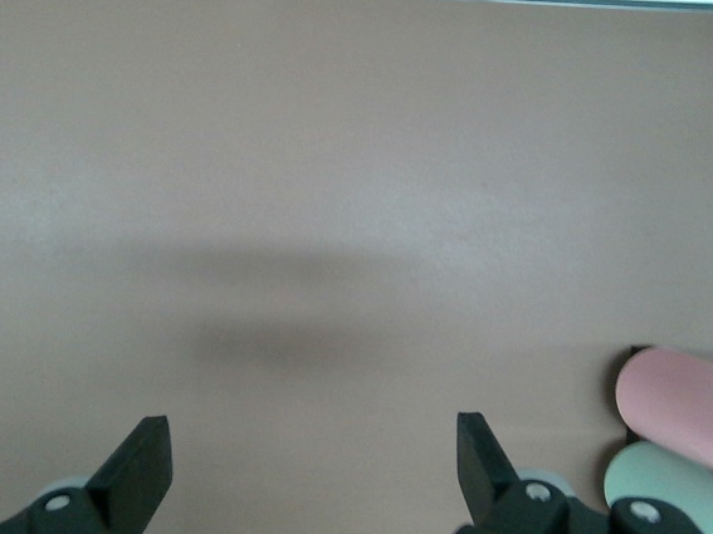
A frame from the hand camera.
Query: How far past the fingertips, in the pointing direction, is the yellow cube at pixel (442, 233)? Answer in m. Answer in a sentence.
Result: This image doesn't seem to have a yellow cube in it.
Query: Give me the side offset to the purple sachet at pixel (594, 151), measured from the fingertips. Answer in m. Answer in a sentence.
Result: I don't see the purple sachet anywhere in the frame.
